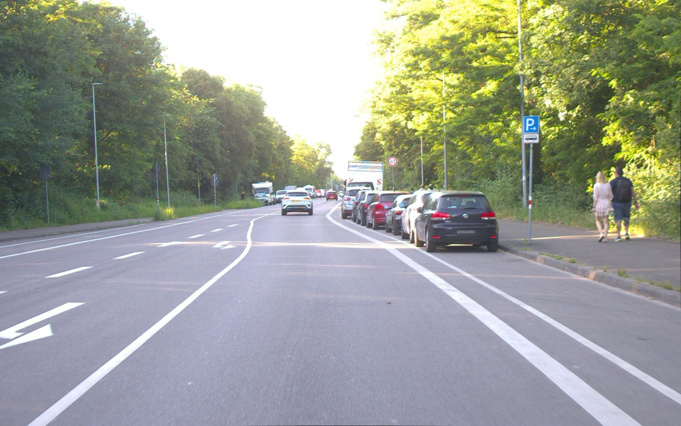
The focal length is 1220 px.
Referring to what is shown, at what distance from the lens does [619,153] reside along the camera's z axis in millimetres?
41186

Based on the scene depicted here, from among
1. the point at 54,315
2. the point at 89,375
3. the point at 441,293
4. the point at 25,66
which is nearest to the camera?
the point at 89,375

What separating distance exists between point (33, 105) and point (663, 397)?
4574cm

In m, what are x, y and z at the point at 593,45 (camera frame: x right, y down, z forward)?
(8.41, -5.34, 40.01)

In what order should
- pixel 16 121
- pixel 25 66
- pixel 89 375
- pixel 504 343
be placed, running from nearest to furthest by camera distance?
pixel 89 375, pixel 504 343, pixel 16 121, pixel 25 66

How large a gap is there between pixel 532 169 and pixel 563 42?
1145cm

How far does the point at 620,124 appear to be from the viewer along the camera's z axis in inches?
1530

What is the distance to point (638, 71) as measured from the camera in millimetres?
34511

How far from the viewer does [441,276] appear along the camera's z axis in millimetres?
21260

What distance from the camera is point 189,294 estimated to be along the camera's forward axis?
17.6 m

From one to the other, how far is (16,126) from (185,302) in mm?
36108

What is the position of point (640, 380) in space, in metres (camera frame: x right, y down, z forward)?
(2.47, 1.39, 9.93)

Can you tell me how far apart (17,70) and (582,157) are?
84.5 feet

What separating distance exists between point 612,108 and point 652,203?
6.52 metres

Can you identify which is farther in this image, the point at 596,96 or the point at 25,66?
the point at 25,66

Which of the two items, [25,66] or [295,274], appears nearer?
[295,274]

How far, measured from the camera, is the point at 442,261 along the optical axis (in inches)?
997

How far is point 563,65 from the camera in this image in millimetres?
37780

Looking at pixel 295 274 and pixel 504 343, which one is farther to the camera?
pixel 295 274

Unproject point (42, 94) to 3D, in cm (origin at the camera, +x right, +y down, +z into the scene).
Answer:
(-1300, -497, 5344)

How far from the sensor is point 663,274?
1948 centimetres

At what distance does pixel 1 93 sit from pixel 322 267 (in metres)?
34.0

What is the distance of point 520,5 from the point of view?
47.0 meters
